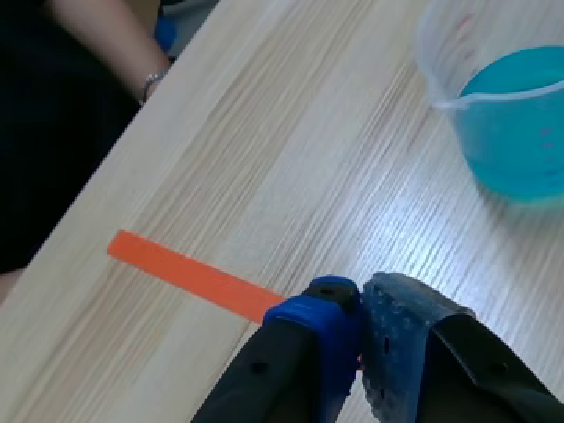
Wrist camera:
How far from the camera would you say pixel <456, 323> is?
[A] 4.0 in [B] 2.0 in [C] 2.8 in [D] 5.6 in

[A]

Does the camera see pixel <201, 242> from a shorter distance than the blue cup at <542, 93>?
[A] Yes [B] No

[B]

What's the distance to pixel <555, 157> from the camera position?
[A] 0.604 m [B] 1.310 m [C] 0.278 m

[C]

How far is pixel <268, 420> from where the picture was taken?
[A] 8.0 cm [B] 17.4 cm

[A]

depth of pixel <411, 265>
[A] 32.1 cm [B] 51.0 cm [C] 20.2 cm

[A]

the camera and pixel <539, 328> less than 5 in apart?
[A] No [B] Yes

[A]

